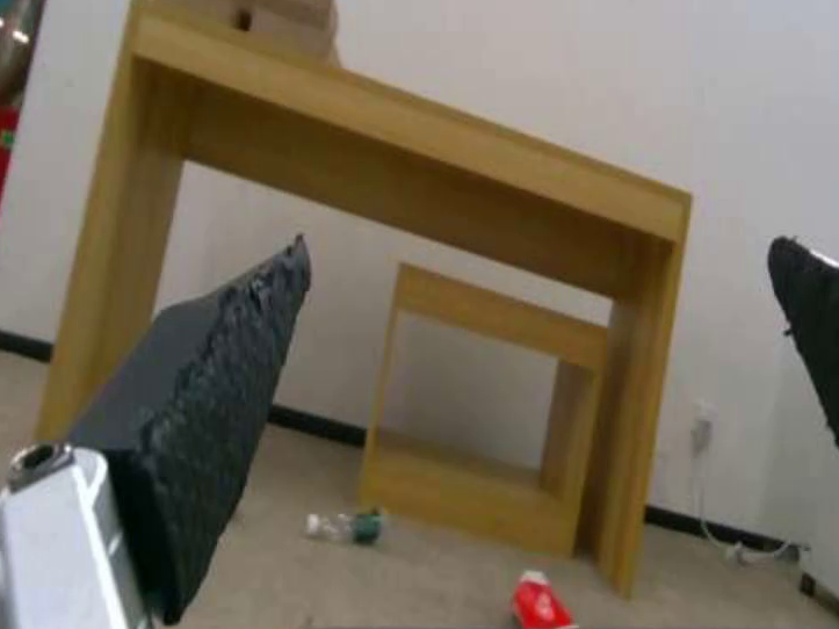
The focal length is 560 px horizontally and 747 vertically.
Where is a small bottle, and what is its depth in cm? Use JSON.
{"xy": [344, 526], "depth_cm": 116.7}
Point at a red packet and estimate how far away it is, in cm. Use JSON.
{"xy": [542, 602], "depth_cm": 105.9}
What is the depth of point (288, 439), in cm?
167.0
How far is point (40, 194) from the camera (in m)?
1.679
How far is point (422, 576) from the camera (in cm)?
113.1
